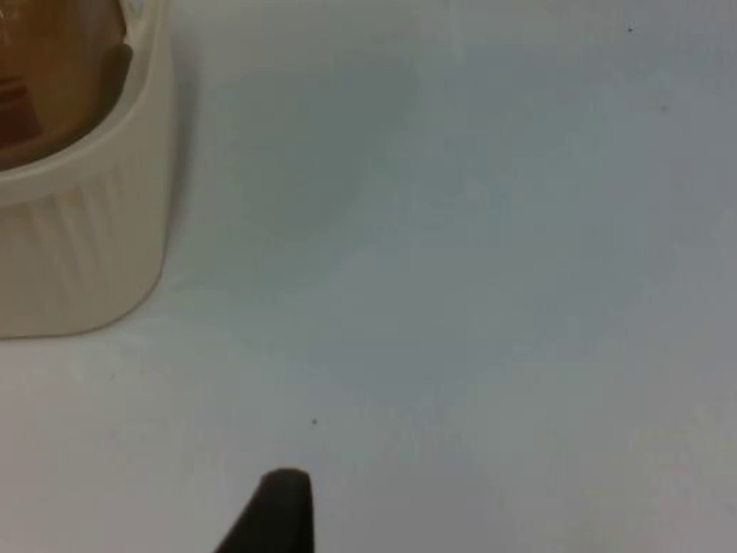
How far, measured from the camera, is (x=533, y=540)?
0.391 m

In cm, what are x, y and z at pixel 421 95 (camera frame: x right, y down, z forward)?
(3.7, -12.7, 60.9)

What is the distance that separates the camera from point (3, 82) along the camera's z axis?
1.193 feet

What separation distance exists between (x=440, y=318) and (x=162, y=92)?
0.190m

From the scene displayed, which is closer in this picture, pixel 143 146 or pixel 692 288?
pixel 143 146

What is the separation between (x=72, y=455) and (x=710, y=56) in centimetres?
51.4

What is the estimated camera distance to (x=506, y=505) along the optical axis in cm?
40.3

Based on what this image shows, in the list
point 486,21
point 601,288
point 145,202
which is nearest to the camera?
point 145,202

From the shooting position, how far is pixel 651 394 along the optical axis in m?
0.445

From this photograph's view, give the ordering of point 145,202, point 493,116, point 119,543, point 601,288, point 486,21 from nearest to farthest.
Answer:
point 119,543 → point 145,202 → point 601,288 → point 493,116 → point 486,21

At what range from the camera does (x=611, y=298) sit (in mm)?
488

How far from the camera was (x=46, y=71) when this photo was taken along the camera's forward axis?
37.2 cm

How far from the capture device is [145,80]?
0.408 m

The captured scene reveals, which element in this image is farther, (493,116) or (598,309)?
(493,116)

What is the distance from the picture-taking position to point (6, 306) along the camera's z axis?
1.440 ft

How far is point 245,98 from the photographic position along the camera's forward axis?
60.5cm

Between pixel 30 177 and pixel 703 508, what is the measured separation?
13.17 inches

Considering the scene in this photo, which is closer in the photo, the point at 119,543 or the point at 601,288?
the point at 119,543

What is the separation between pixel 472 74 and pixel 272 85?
0.469ft

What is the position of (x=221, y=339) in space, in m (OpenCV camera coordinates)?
(-0.080, 0.034, 0.466)

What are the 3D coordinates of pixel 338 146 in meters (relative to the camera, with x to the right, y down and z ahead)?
(-0.020, -0.086, 0.572)

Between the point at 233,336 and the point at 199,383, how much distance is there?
0.034 metres
